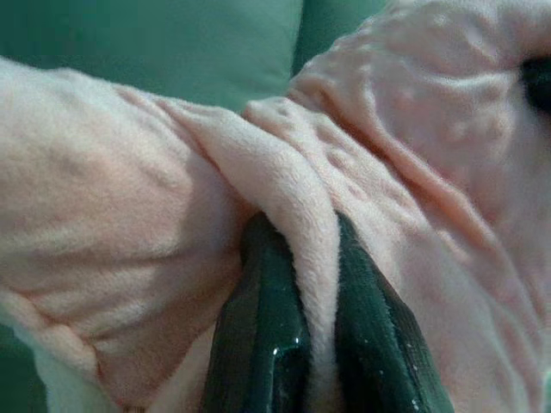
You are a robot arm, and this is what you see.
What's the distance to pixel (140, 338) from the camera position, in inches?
The depth is 3.4 in.
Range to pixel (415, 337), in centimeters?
Roughly 6.1 cm.
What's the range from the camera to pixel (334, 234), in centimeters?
Maybe 7.0 cm.
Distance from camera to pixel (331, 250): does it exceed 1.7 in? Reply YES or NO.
YES.
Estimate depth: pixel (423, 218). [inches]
Pixel (423, 218) sits about 4.7 in away.
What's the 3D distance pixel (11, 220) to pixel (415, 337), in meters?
About 0.082 m, straight-line.
